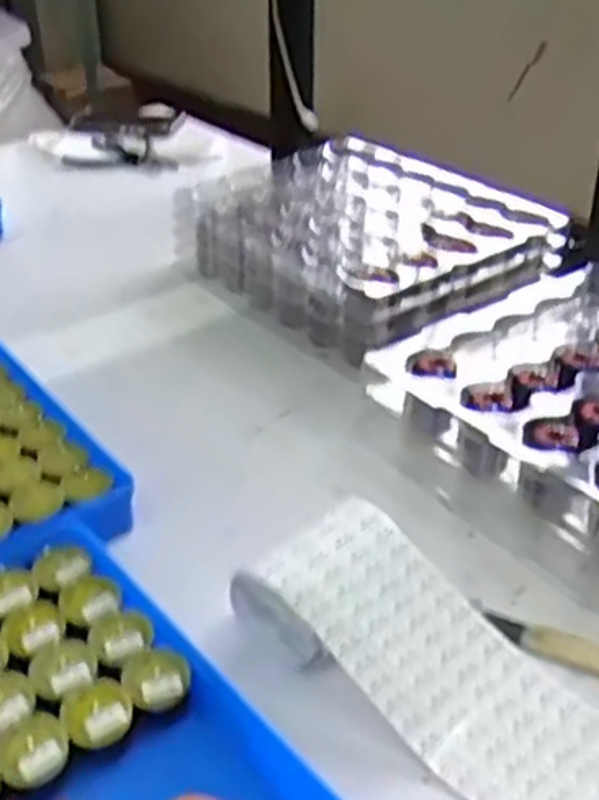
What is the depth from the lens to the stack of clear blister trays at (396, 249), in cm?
91.6
